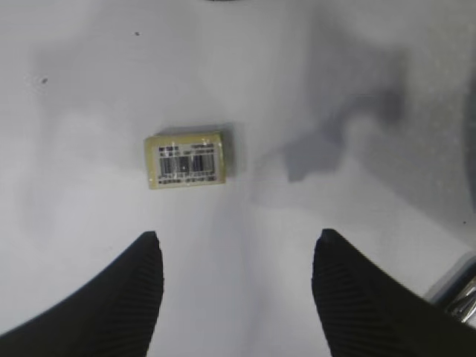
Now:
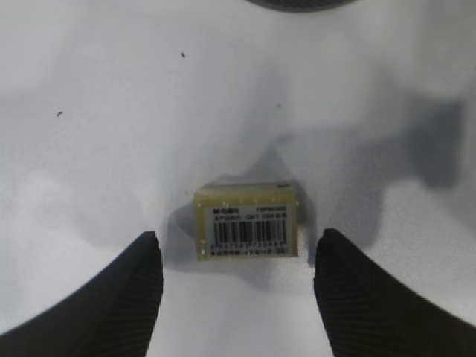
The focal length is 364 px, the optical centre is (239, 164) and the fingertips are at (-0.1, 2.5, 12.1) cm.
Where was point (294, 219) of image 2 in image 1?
[221, 153]
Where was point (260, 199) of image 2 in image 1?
[194, 141]
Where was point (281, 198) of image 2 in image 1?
[210, 139]
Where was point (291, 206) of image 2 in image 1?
[217, 143]
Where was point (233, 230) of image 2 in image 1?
[175, 164]
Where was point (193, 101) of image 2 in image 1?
[143, 69]
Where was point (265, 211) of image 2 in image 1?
[198, 148]
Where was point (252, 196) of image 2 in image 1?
[187, 139]
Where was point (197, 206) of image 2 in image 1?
[147, 148]
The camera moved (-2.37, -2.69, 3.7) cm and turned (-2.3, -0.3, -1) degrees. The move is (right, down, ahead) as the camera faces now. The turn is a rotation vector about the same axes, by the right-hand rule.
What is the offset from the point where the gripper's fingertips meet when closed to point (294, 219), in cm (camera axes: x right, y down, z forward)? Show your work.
In image 1: (221, 153)
Lens distortion: small
With the camera's turn undone = (221, 153) rotated by (2.3, 0.3, 1) degrees = (223, 138)
Disparity in y = 138 - 219 = -81 px
Pixels from centre = 138 - 164 = -26 px
Depth = (focal length * move down - pixels from centre * move ahead) / disparity = (364 * (-2.69) - (-26) * 3.7) / (-81) = (-979.16 - (-96.2)) / (-81) = -882.96 / (-81) = 10.9 cm
Right of the camera = (x - centre x) * depth / focal length = (294 - 239) * 10.9 / 364 = 1.6 cm
Down from the camera = (y - centre y) * depth / focal length = (219 - 164) * 10.9 / 364 = 1.6 cm
Offset = (right, down, depth) - fingertips = (1.6, 1.6, 10.9) - (-0.1, 2.5, 12.1) = (1.7, -0.9, -1.2) cm
Between the fingers? maybe
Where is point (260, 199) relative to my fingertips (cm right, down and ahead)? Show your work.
In image 1: (194, 141)
Lens distortion: small
With the camera's turn undone = (194, 141) rotated by (2.3, 0.3, 1) degrees = (196, 126)
Disparity in y = 126 - 199 = -73 px
Pixels from centre = 126 - 164 = -38 px
Depth = (focal length * move down - pixels from centre * move ahead) / disparity = (364 * (-2.69) - (-38) * 3.7) / (-73) = (-979.16 - (-140.6)) / (-73) = -838.56 / (-73) = 11.5 cm
Right of the camera = (x - centre x) * depth / focal length = (260 - 239) * 11.5 / 364 = 0.7 cm
Down from the camera = (y - centre y) * depth / focal length = (199 - 164) * 11.5 / 364 = 1.1 cm
Offset = (right, down, depth) - fingertips = (0.7, 1.1, 11.5) - (-0.1, 2.5, 12.1) = (0.8, -1.4, -0.6) cm
Between the fingers? maybe
